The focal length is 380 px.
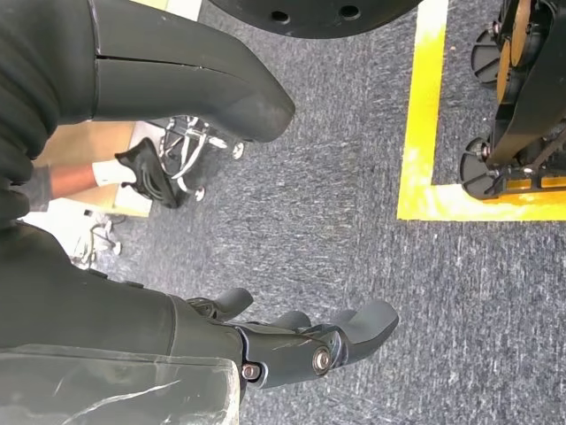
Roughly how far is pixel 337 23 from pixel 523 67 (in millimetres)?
208

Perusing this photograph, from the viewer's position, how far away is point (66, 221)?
208.6 centimetres

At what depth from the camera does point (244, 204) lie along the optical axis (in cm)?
105.0

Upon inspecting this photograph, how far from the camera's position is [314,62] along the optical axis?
0.958 metres

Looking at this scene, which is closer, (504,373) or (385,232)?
(504,373)

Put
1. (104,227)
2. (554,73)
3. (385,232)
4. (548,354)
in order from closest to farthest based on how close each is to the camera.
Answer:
(554,73) → (548,354) → (385,232) → (104,227)

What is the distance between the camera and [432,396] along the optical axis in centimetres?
55.7

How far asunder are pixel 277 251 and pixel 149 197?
0.647 meters

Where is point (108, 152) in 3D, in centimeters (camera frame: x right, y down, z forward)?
(-60.5, -20.7, 132.9)

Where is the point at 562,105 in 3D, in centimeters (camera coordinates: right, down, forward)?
(23.3, -8.9, 31.1)

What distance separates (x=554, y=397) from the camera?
448 mm

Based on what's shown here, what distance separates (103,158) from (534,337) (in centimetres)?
130.1

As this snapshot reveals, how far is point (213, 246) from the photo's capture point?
112.5 cm

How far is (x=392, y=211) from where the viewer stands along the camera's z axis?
68.5 cm

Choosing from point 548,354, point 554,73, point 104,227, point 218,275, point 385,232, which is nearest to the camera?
point 554,73

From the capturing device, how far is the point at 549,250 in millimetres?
488

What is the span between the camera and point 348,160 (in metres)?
0.796

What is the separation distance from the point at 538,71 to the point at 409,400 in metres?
0.503

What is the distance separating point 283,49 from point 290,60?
0.064m

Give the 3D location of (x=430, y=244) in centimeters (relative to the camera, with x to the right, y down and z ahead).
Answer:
(24.1, 5.3, 61.6)

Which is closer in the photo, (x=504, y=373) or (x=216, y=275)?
(x=504, y=373)

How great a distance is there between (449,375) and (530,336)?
12.7 centimetres

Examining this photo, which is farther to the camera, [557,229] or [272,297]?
[272,297]
